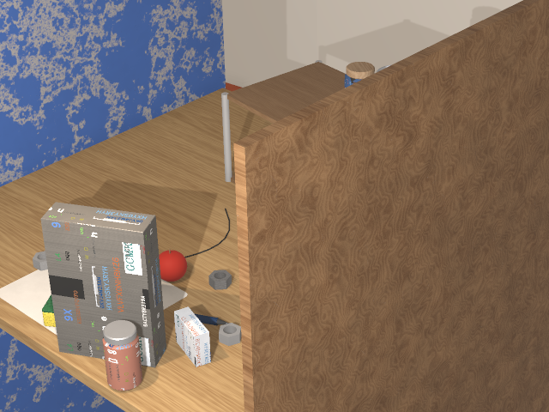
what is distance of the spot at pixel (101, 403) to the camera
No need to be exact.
Around 3.1 m.
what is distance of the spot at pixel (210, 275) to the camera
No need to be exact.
Around 2.2 m.
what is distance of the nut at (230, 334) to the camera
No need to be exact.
Around 2.1 m.
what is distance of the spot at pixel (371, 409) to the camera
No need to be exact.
Around 1.9 m.
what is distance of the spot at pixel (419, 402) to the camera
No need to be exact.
Around 2.1 m.
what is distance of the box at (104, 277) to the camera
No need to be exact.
Around 1.9 m.
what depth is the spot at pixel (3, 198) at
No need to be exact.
Around 2.5 m.
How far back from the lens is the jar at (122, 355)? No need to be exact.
Around 1.9 m.
